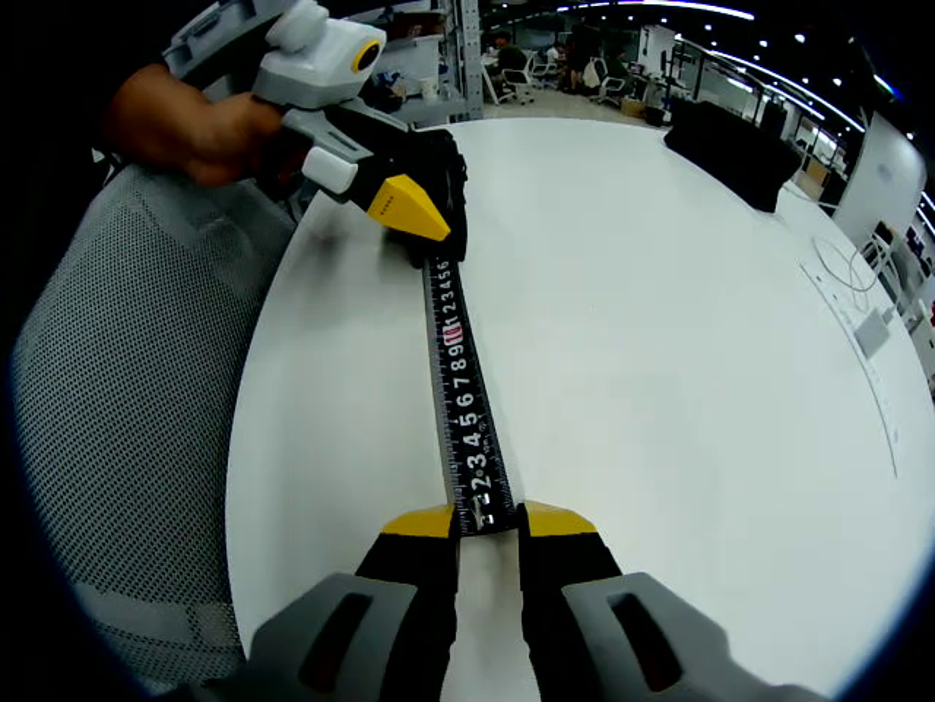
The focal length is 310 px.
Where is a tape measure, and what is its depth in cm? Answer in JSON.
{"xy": [475, 476], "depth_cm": 12.0}
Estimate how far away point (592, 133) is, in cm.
38.5
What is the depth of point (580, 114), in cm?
272.4
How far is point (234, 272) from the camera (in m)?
0.21
